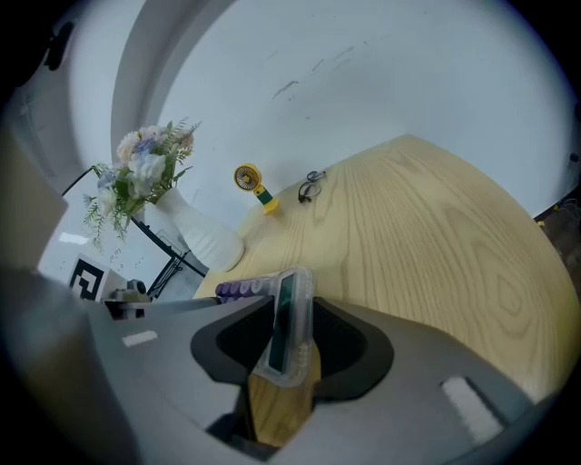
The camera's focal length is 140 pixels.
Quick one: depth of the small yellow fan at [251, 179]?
34.6 centimetres
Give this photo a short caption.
Gripper over a wooden tabletop
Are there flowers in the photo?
Yes, there is a bunch of flowers in a vase.
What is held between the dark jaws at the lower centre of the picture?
A clear plastic case
